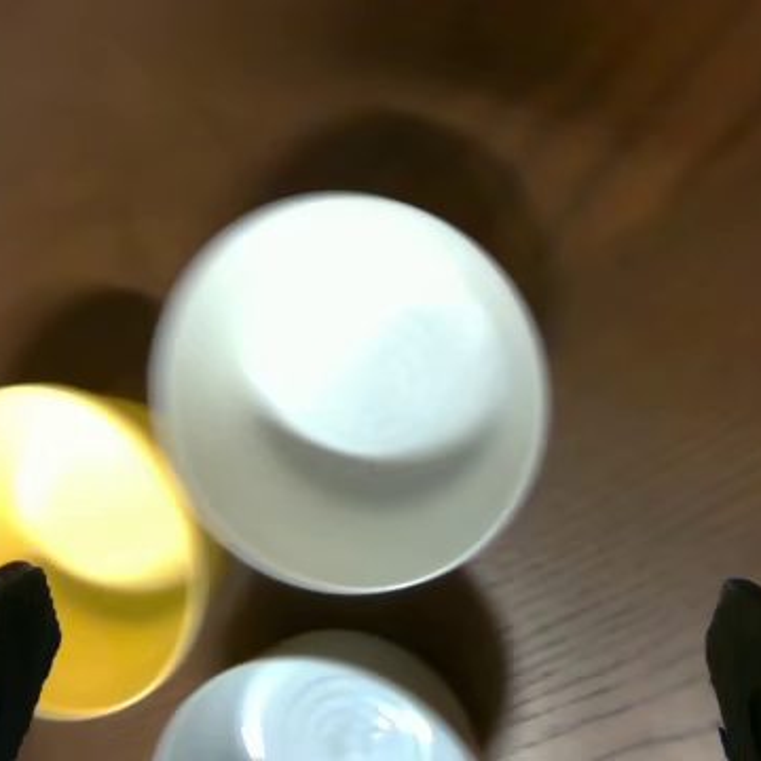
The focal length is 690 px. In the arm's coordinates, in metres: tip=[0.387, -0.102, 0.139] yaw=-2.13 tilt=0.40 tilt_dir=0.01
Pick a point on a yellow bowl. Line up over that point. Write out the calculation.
Yellow bowl: at (36, 483)
Spot straight below the gripper: (466, 446)
Offset right in the image ≈ -0.175 m
Offset up in the image ≈ -0.026 m
Image right, in the arm's axes = (cos(yaw), sin(yaw)) = (cos(-2.13), sin(-2.13)) = (-0.531, -0.848)
Image up, in the arm's axes = (-sin(yaw), cos(yaw)) = (0.848, -0.531)
Move = offset right * image right + offset up * image up = -0.175 * (-0.531, -0.848) + (-0.026) * (0.848, -0.531) = (0.071, 0.162) m
Goal = tip + move = (0.387, -0.102) + (0.071, 0.162) = (0.458, 0.060) m
Distance to move = sqrt(0.071^2 + 0.162^2) = 0.177 m
Lined up before the move (within 0.02 m)? 0.177 >= 0.02, so no
